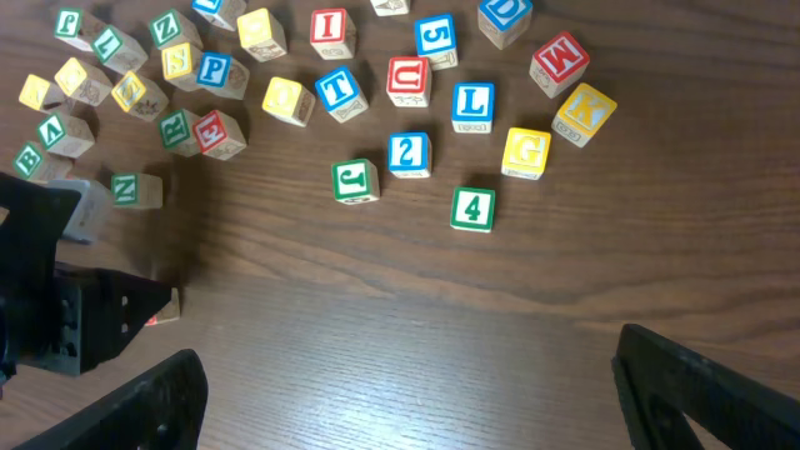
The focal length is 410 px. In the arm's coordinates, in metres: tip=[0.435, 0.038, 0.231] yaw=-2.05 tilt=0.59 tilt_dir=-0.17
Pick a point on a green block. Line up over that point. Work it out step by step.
Green block: at (470, 218)
Going straight down, the gripper lands at: (458, 305)
Error right in the picture ~ 0.012 m
Error up in the picture ~ 0.066 m
Picture right, in the arm's axes = (cos(yaw), sin(yaw)) = (cos(-2.05), sin(-2.05)) = (-0.461, -0.887)
Picture up, in the arm's axes = (-sin(yaw), cos(yaw)) = (0.887, -0.461)
Move = error right * picture right + error up * picture up = 0.012 * (-0.461, -0.887) + 0.066 * (0.887, -0.461) = (0.053, -0.041) m
Goal = tip + move = (0.435, 0.038) + (0.053, -0.041) = (0.488, -0.003) m
Distance to move = sqrt(0.053**2 + (-0.041)**2) = 0.067 m
Lined up to begin with (within 0.02 m)? 0.067 >= 0.02, so no
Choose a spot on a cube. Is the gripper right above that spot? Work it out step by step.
Cube: at (356, 188)
Going straight down, the gripper lands at: (458, 305)
Error right in the picture ~ -0.076 m
Error up in the picture ~ 0.092 m
Picture right, in the arm's axes = (cos(yaw), sin(yaw)) = (cos(-2.05), sin(-2.05)) = (-0.461, -0.887)
Picture up, in the arm's axes = (-sin(yaw), cos(yaw)) = (0.887, -0.461)
Move = error right * picture right + error up * picture up = -0.076 * (-0.461, -0.887) + 0.092 * (0.887, -0.461) = (0.117, 0.025) m
Goal = tip + move = (0.435, 0.038) + (0.117, 0.025) = (0.552, 0.063) m
Distance to move = sqrt(0.117**2 + 0.025**2) = 0.120 m
Lined up (within 0.02 m)? 0.120 >= 0.02, so no
